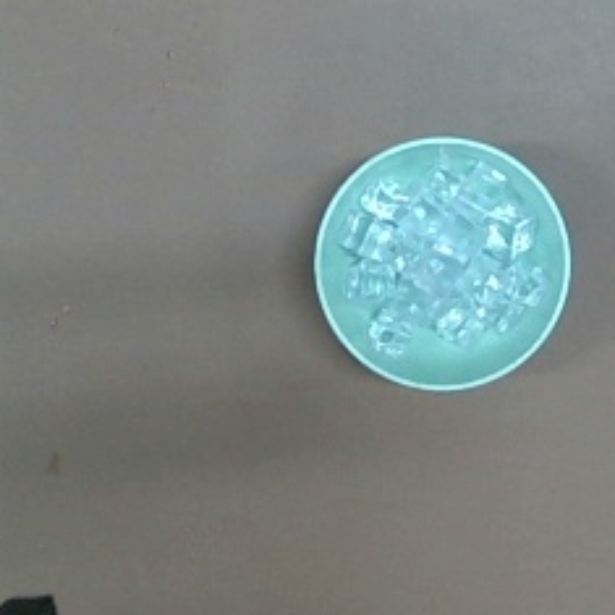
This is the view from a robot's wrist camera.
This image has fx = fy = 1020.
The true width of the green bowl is 5.4 in.
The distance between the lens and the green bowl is 22.0 in.
